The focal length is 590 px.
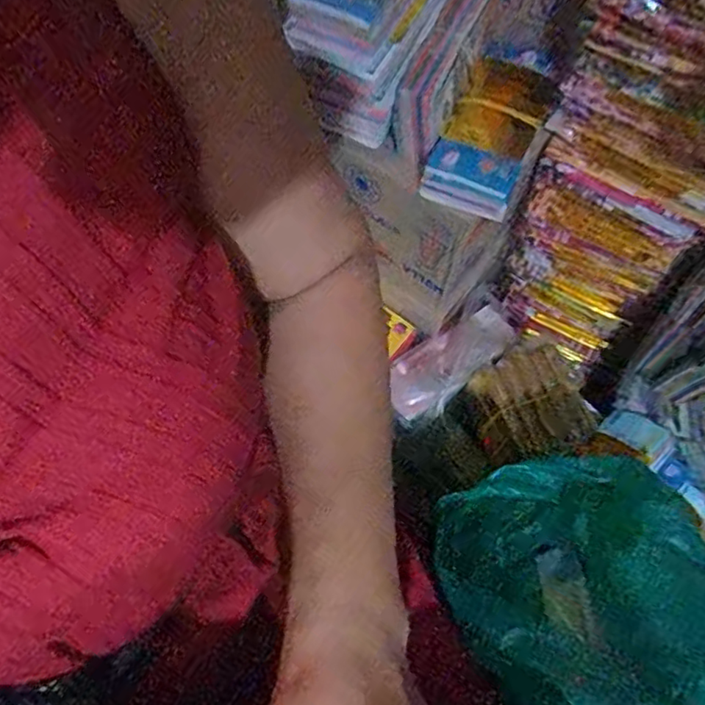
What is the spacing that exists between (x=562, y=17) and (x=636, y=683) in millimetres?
447

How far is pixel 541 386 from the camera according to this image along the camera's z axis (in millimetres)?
556

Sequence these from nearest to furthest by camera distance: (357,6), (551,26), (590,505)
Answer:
(357,6) < (590,505) < (551,26)

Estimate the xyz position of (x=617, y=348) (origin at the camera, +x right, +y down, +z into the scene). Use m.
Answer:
(0.281, -0.004, 0.636)

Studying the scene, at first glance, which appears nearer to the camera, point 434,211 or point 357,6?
point 357,6

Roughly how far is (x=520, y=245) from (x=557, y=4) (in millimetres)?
226

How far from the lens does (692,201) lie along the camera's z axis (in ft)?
1.490

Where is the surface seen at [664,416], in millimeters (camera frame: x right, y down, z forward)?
(311, 64, 599)

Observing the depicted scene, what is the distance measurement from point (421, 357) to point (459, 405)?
6.1cm

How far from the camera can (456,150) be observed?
1.446 feet

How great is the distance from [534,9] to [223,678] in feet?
1.701

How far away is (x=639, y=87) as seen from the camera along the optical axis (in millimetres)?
427

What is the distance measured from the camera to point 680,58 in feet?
1.300

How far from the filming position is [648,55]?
0.404 meters

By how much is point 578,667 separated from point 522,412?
0.261 m

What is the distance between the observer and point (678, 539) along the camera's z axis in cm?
37.5

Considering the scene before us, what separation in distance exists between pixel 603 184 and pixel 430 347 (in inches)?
8.56

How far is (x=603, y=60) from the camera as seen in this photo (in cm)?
42.8

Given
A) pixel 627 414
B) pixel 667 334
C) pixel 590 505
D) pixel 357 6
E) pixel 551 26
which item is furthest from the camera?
pixel 627 414

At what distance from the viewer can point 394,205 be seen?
0.493 m

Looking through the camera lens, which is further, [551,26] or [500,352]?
[500,352]

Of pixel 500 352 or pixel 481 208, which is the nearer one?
pixel 481 208

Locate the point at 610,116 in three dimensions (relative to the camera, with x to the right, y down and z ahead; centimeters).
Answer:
(19.3, -17.6, 45.1)
